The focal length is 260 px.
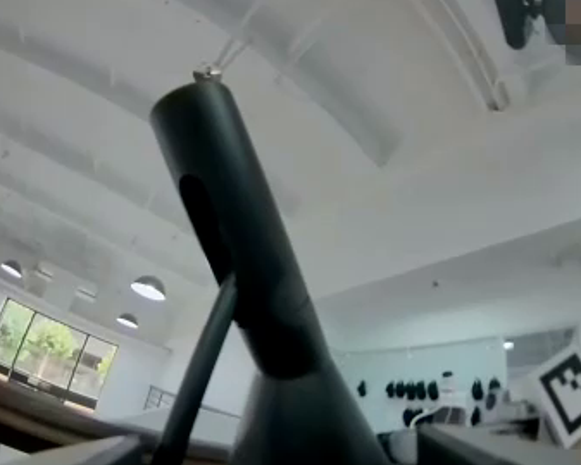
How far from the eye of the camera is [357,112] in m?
2.785

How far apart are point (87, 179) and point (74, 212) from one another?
1083 millimetres

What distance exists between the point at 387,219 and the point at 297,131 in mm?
1425

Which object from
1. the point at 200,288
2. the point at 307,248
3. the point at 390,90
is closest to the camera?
the point at 390,90

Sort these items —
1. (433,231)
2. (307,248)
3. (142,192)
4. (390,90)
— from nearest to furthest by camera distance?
(433,231)
(390,90)
(307,248)
(142,192)

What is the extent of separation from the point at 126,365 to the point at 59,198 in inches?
174.71

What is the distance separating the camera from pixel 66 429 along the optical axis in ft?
0.698

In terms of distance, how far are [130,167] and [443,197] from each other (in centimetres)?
422.3

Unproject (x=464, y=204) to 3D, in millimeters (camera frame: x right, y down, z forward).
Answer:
(1430, -300, 2010)

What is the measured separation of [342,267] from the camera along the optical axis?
274.0 cm

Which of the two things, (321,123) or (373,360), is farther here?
(373,360)

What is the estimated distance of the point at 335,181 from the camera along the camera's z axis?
3.519 m

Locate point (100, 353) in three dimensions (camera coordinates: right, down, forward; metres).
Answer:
(-5.092, 2.943, 5.370)

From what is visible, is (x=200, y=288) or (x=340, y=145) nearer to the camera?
(x=340, y=145)

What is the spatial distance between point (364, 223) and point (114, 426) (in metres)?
2.872

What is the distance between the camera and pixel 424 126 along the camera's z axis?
266.8cm

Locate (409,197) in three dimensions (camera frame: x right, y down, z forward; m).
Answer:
(1.184, -0.390, 2.581)

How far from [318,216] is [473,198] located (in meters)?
2.149

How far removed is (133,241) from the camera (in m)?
4.796

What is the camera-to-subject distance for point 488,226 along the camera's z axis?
5.647 ft

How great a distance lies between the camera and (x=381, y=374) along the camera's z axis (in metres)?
3.573

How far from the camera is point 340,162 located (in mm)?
3261

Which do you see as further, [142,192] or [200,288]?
[200,288]
